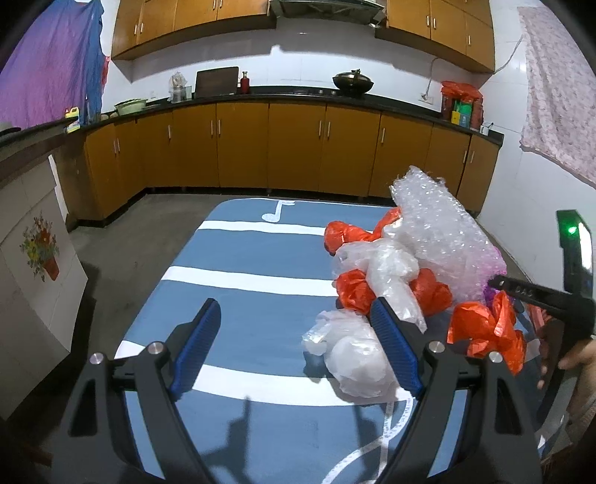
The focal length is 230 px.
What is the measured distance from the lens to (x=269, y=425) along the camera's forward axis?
0.137 metres

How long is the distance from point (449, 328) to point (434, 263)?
0.082 m

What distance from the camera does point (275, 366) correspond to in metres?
0.185

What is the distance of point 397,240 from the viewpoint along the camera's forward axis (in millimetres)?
232

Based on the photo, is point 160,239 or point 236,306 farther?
point 160,239

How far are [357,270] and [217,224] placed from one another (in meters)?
0.265

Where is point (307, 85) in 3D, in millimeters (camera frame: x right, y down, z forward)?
(87, -1367, 1638)

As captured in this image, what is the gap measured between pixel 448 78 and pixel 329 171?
165.4cm

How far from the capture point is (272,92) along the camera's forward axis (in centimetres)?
167.7

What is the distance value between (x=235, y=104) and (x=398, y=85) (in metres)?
1.435

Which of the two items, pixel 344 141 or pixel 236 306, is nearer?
pixel 236 306

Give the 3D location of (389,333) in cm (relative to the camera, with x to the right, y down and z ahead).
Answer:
(4.0, 3.9, 8.8)

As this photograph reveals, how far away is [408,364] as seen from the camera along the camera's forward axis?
6.6cm

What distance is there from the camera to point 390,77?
1521 mm

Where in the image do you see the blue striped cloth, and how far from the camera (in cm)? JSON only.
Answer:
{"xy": [253, 246], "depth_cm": 33.8}

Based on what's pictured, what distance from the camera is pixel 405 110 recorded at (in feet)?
4.097

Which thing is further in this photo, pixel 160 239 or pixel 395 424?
pixel 160 239

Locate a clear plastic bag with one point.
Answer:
(354, 357)

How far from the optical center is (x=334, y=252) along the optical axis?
0.326 metres
